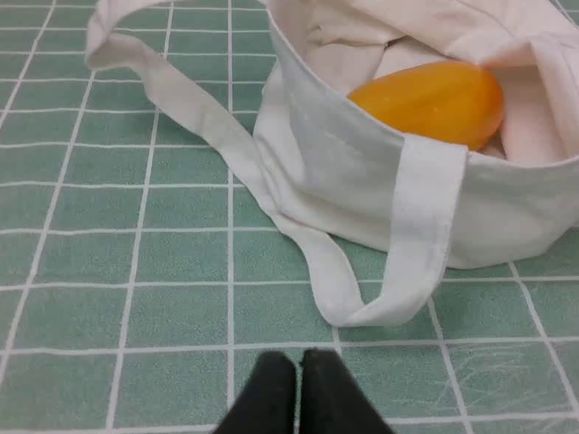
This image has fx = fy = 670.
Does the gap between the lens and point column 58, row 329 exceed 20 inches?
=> No
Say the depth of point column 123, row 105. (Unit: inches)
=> 16.9 inches
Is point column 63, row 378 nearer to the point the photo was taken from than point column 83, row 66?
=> Yes
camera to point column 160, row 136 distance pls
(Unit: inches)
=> 16.0 inches
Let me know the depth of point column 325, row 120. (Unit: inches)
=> 11.0 inches
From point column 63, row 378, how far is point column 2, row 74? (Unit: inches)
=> 10.3 inches
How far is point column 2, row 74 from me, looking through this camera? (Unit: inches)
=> 17.8 inches
